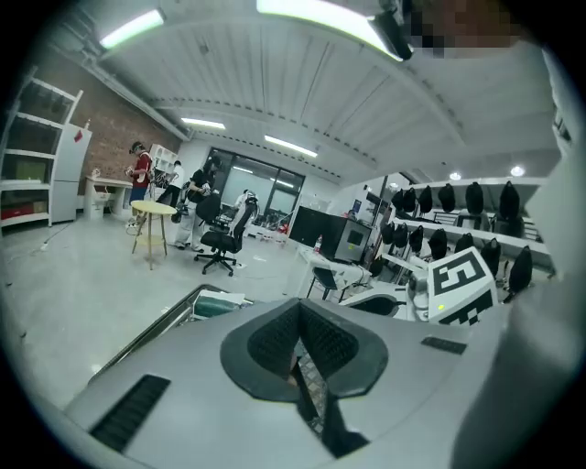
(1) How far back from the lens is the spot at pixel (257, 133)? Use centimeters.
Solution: Approximately 310.7 centimeters.
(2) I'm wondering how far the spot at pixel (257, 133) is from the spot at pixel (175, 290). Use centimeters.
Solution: Approximately 382.2 centimeters.
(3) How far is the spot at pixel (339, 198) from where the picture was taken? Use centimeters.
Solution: Approximately 462.4 centimeters.
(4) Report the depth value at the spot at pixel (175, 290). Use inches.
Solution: Approximately 43.8 inches.
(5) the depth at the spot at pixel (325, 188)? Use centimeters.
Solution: Approximately 449.6 centimeters.
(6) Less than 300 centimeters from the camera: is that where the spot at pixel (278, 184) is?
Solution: No.
